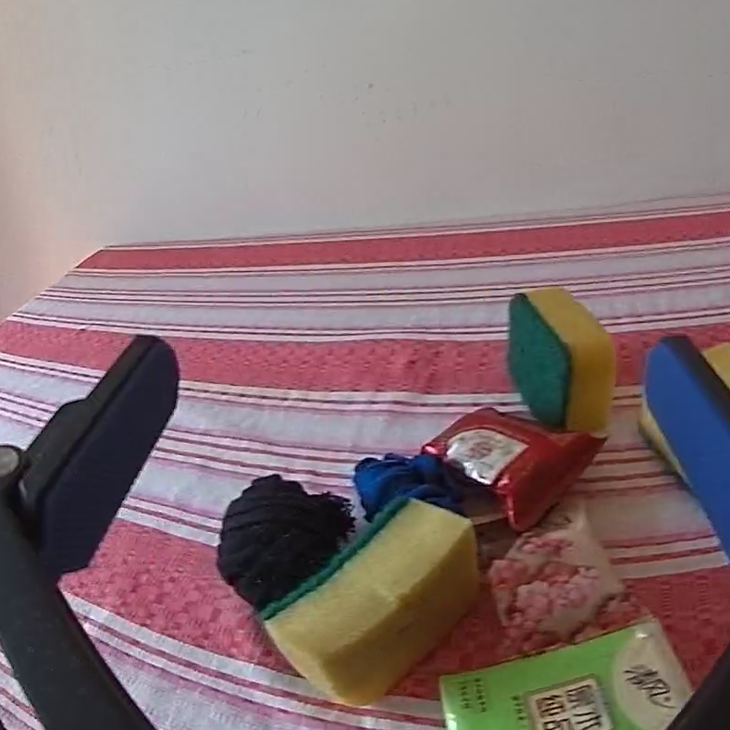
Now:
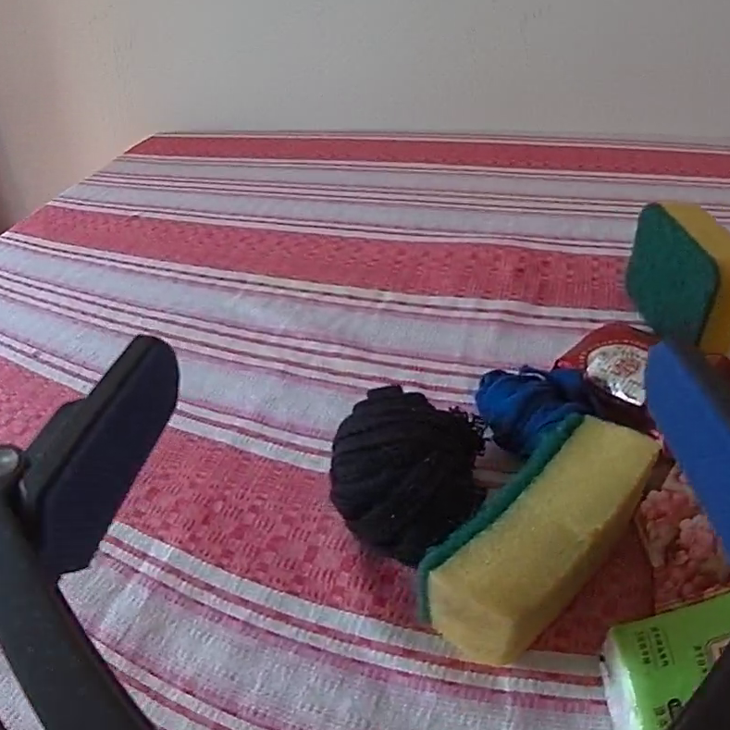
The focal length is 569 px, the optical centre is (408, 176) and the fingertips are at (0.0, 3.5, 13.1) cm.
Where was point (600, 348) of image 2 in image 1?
[460, 433]
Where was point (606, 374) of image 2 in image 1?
[462, 457]
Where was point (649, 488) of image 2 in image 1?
[488, 558]
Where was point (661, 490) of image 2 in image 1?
[503, 559]
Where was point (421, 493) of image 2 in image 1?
[280, 563]
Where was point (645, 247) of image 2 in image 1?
[514, 334]
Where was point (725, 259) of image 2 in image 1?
[576, 341]
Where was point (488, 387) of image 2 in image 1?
[360, 473]
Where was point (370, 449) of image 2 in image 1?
[244, 527]
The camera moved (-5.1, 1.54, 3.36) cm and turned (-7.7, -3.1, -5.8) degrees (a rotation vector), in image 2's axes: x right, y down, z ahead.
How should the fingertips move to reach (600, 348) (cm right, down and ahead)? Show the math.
Same point in image 1: (460, 433)
Lens distortion: too large to triangulate
Estimated depth ≈ 21.1 cm
Right of the camera ≈ 7.7 cm
Down from the camera ≈ 6.9 cm
Offset = (right, down, depth) - fingertips = (7.7, 6.9, 21.1) - (0.0, 3.5, 13.1) = (7.7, 3.4, 8.0) cm
If I closed now, would that point be between the fingertips? no
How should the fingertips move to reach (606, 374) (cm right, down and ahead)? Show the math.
Same point in image 1: (462, 457)
Lens distortion: too large to triangulate
Estimated depth ≈ 19.8 cm
Right of the camera ≈ 7.6 cm
Down from the camera ≈ 7.5 cm
Offset = (right, down, depth) - fingertips = (7.6, 7.5, 19.8) - (0.0, 3.5, 13.1) = (7.6, 4.0, 6.7) cm
If I closed now, would that point be between the fingertips? no
